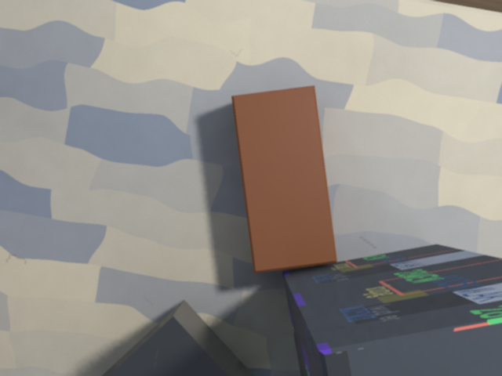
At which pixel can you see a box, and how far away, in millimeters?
[284,178], 362 millimeters

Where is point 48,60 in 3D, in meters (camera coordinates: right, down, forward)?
(-0.080, -0.050, 0.388)

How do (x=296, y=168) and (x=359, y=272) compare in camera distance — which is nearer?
(x=359, y=272)

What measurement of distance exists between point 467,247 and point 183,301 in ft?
0.37

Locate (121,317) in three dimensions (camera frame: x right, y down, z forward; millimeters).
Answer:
(-51, 51, 386)

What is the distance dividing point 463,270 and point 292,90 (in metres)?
0.12

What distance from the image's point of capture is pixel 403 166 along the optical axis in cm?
38.7

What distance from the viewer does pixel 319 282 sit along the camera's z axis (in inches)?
12.36

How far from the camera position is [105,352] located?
38.6cm

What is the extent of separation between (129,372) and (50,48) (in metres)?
0.14

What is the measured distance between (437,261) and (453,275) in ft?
0.16

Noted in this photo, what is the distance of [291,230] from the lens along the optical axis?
1.187 feet

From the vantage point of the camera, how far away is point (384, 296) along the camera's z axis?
9.66 inches

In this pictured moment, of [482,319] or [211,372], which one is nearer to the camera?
[482,319]

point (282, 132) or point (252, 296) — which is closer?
point (282, 132)

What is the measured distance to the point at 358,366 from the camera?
180 mm

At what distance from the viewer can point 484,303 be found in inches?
7.97

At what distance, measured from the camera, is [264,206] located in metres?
0.36
